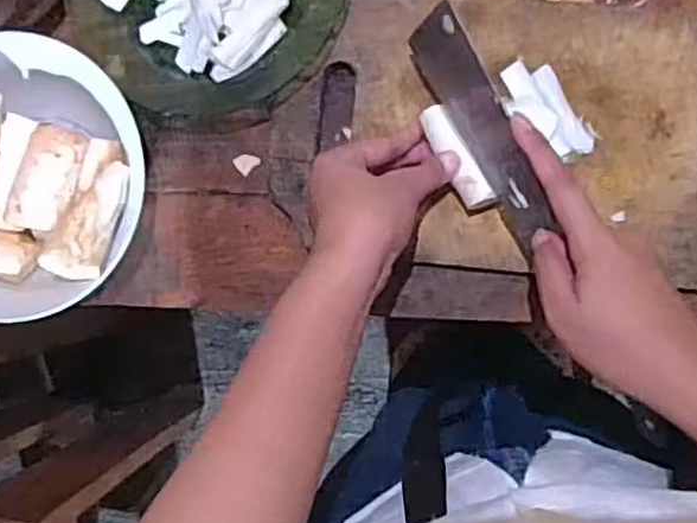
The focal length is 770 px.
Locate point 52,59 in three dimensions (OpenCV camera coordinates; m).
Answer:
(-0.200, -0.136, 0.526)

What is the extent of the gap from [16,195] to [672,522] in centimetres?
41.8

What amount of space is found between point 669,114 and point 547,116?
7.8 cm

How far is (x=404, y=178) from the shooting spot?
0.46 meters

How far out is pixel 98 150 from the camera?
1.685 feet

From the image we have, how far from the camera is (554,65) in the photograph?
1.681ft

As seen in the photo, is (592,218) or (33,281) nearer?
(592,218)

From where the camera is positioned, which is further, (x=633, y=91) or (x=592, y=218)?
(x=633, y=91)

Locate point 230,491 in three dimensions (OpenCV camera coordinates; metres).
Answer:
(-0.055, 0.107, 0.359)

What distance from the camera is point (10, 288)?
0.53 m

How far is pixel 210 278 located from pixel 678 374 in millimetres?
327

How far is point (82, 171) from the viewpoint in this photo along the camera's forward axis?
0.51 metres

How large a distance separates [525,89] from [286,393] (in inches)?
10.47

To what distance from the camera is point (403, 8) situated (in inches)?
20.58

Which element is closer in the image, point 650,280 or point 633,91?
point 650,280

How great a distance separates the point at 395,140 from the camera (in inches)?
19.41

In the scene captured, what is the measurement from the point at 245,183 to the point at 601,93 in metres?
0.25

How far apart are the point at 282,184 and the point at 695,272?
277 mm

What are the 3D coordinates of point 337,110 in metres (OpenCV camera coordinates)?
(-0.008, -0.106, 0.546)

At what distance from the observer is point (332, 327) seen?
401 mm

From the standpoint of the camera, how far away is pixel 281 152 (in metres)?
0.53
